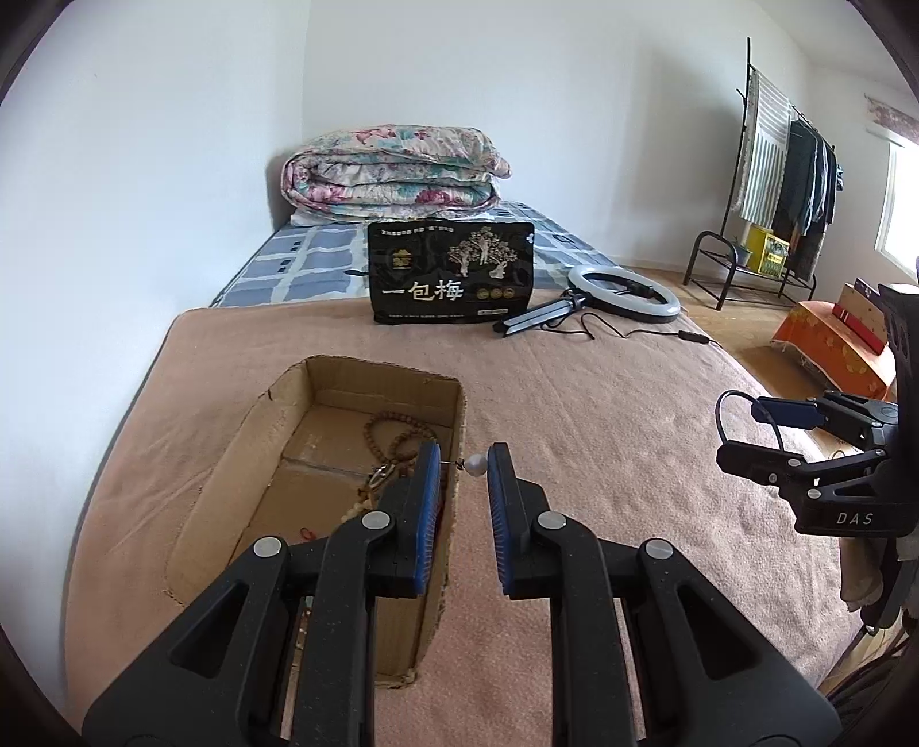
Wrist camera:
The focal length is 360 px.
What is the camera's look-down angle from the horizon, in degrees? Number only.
38

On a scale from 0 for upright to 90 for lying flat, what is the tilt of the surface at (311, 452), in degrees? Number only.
88

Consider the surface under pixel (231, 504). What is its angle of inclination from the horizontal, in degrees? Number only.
79

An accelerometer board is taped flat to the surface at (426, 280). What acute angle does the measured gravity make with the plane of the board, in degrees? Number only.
22

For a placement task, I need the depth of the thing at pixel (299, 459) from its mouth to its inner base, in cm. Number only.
5.4

